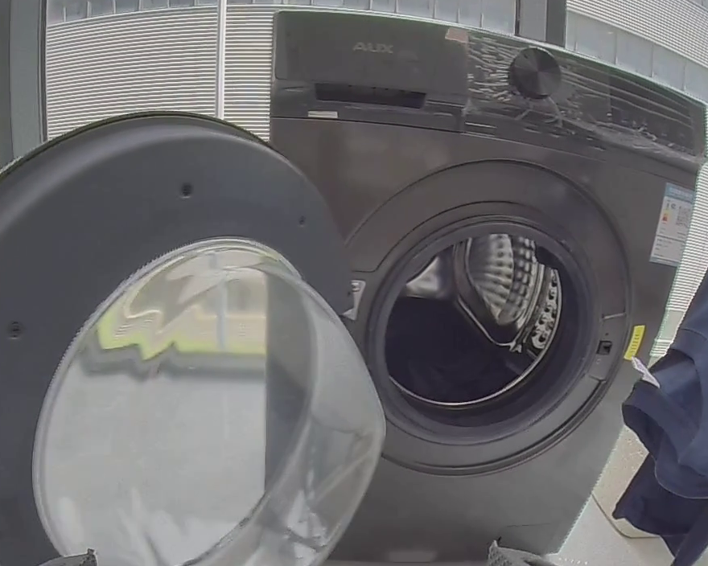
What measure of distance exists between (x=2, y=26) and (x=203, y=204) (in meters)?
1.207

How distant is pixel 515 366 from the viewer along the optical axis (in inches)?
27.12

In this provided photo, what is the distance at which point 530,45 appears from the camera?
1.461ft

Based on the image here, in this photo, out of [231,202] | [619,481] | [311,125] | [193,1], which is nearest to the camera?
[231,202]

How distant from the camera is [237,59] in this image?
3.569ft

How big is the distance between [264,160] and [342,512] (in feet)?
0.989

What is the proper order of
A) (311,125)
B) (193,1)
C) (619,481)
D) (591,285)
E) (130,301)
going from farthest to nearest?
1. (193,1)
2. (619,481)
3. (591,285)
4. (311,125)
5. (130,301)

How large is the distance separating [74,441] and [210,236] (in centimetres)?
15.2

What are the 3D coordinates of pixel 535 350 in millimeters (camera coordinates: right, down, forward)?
(297, 102, 660)

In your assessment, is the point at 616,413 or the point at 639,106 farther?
the point at 616,413

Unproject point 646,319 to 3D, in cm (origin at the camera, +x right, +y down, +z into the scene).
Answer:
(43.1, 4.0, 55.9)

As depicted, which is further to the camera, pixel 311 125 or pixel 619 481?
pixel 619 481

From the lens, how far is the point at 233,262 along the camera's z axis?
283mm

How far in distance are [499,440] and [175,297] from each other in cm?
53.9

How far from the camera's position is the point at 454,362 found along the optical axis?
72.5 cm

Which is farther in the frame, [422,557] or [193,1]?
[193,1]

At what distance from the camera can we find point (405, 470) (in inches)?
23.23

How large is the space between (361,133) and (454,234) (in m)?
0.158

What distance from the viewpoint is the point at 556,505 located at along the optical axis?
650 millimetres

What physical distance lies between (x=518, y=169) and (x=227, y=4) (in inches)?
39.48

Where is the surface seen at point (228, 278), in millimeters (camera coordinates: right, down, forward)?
(-83, -4, 273)

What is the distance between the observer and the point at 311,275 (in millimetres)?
384

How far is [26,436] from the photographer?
0.542ft
